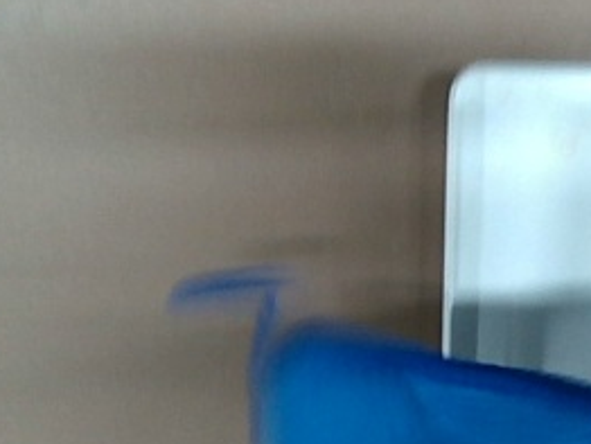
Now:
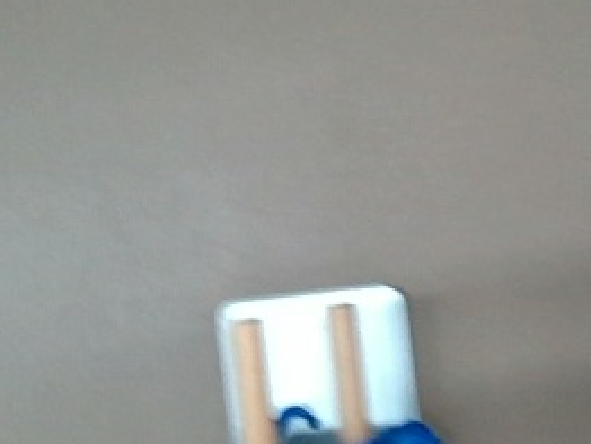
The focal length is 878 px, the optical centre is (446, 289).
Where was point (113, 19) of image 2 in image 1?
out of view
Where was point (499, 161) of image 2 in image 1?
out of view
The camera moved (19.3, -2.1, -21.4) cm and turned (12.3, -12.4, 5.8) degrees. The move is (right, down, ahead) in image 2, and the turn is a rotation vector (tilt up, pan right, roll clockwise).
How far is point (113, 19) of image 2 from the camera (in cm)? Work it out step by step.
Same point in image 1: out of view, so can't triangulate
Depth by eye ≈ 50.6 cm
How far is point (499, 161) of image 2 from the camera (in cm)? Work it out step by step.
Same point in image 1: out of view, so can't triangulate
Depth by eye ≈ 52.2 cm
